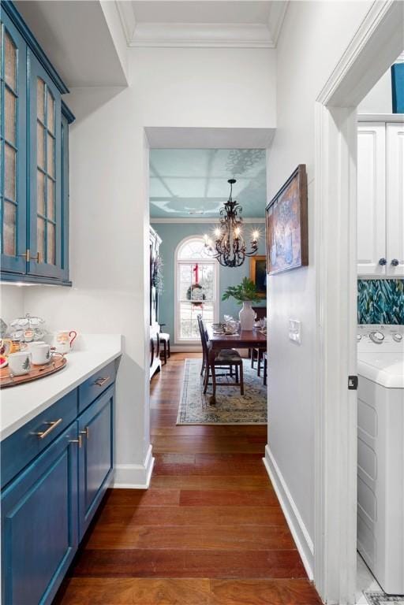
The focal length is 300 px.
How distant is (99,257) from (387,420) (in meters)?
1.89

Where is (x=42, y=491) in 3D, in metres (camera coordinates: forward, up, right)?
(1.07, -0.68, -0.58)

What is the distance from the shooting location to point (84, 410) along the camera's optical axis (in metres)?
1.49

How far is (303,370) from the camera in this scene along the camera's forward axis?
156 centimetres

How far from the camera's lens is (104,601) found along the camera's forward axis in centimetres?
130

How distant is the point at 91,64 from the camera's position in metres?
1.83

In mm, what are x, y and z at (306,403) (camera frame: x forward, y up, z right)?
(1510, -516, 532)

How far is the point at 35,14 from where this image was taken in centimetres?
149

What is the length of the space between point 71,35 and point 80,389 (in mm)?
1887

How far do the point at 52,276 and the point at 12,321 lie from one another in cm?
44

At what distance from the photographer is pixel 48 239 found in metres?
1.72

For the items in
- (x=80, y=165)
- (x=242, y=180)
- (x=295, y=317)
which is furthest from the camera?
(x=242, y=180)

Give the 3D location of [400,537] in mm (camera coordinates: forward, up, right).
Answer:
(1286, -1021, 860)

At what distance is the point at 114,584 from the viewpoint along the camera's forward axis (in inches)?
54.1

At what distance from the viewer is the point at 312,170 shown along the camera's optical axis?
55.5 inches

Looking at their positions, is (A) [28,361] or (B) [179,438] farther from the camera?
(B) [179,438]

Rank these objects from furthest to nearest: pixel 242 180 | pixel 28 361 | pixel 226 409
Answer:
pixel 242 180 > pixel 226 409 > pixel 28 361

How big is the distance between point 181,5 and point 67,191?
138 cm

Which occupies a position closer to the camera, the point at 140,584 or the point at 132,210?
the point at 140,584

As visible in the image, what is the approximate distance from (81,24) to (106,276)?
4.52ft

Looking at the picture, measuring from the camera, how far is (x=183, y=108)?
2064 millimetres

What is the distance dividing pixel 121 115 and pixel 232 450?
2.73 metres

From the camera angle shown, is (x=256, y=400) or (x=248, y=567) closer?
(x=248, y=567)
